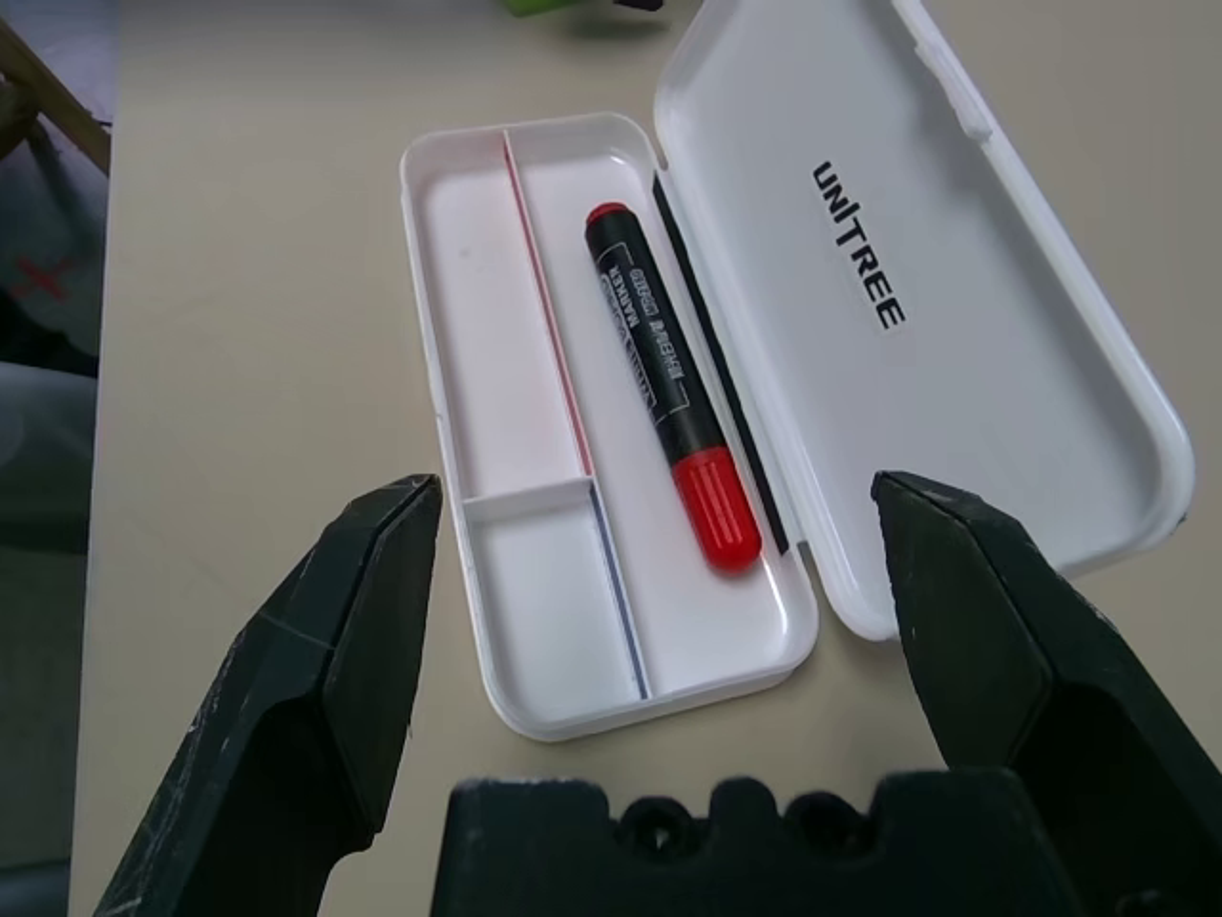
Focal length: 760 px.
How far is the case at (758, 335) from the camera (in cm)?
18.3
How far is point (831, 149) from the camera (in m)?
0.20
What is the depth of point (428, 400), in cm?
22.8
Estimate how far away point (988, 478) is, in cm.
16.0
